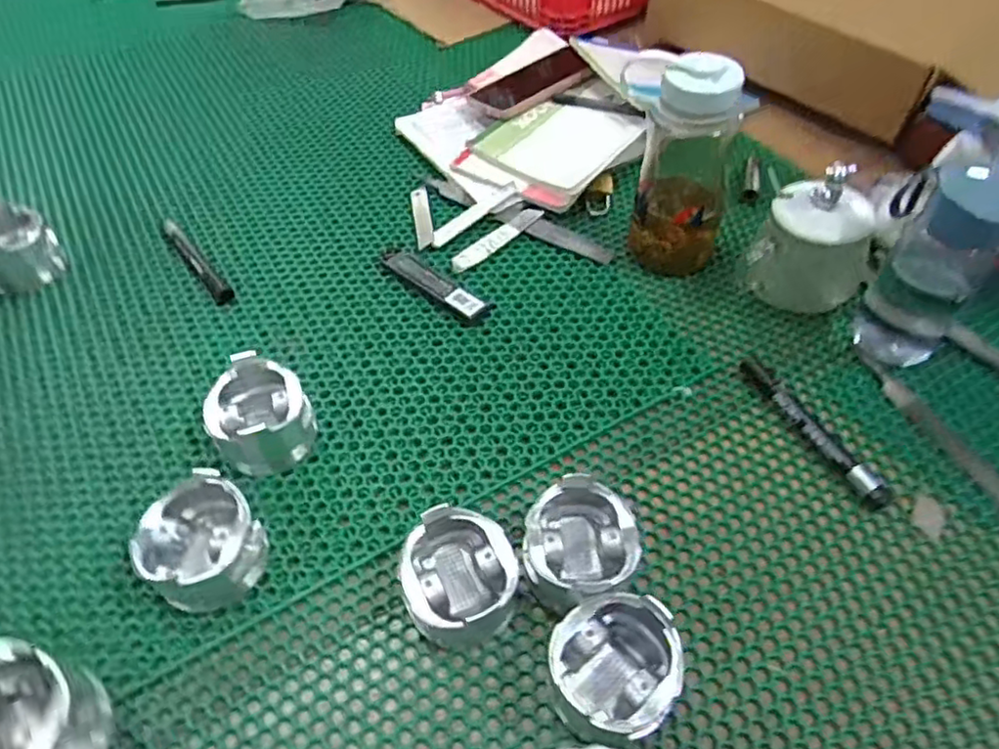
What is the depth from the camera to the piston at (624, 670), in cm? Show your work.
Opposite edges: (619, 592), (619, 747)
Actual span parallel to the image plane ≈ 9.0 cm
Span in the image = 747 − 592 = 155 px
Focal length ≈ 660 px
Depth = focal length × actual span / span in the image = 660 × 9.0 / 155 = 38.3 cm
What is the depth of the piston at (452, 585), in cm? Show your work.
Opposite edges: (458, 506), (458, 649)
Actual span parallel to the image plane ≈ 9.0 cm
Span in the image = 649 − 506 = 143 px
Depth = focal length × actual span / span in the image = 660 × 9.0 / 143 = 41.5 cm
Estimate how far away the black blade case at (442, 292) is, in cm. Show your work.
Opposite edges: (386, 254), (482, 316)
Actual span parallel to the image plane ≈ 10.5 cm
Span in the image = √((482 − 386)² + (316 − 254)²) = 114 px
Depth = focal length × actual span / span in the image = 660 × 10.5 / 114 = 60.8 cm
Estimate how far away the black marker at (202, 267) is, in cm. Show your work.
Opposite edges: (164, 219), (229, 302)
Actual span parallel to the image plane ≈ 10.2 cm
Span in the image = √((229 − 164)² + (302 − 219)²) = 105 px
Depth = focal length × actual span / span in the image = 660 × 10.2 / 105 = 64.1 cm
